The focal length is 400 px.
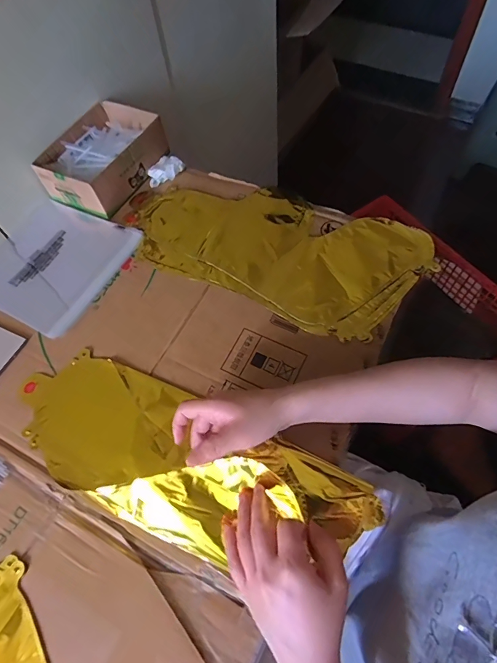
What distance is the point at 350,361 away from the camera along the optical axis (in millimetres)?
500

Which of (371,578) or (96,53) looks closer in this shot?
(371,578)

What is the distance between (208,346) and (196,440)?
14.2 cm

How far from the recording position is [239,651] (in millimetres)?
366

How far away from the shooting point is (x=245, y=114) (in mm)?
1276

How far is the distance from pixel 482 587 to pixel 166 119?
943 millimetres

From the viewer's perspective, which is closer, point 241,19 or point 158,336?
point 158,336

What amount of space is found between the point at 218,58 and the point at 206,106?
0.469ft

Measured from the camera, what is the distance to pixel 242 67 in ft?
3.801

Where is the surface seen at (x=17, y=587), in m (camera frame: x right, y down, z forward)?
(-0.230, 0.255, 0.396)

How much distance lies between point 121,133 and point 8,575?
25.57 inches

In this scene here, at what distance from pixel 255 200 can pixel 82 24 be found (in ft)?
1.461

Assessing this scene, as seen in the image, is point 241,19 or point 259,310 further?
point 241,19

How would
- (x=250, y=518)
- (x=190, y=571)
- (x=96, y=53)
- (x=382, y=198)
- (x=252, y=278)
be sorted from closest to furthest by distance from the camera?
1. (x=250, y=518)
2. (x=190, y=571)
3. (x=252, y=278)
4. (x=96, y=53)
5. (x=382, y=198)

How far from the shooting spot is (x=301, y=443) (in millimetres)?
449

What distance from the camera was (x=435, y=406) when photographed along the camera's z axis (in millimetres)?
397

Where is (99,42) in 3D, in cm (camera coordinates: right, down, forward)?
(-27.2, -52.7, 72.2)

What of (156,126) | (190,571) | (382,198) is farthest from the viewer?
(382,198)

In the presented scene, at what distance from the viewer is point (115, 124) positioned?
27.31 inches

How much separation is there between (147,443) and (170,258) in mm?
273

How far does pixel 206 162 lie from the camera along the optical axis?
4.463 feet

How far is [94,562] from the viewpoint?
404mm

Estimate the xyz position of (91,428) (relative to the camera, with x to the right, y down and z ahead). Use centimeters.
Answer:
(-18.8, 11.6, 47.4)
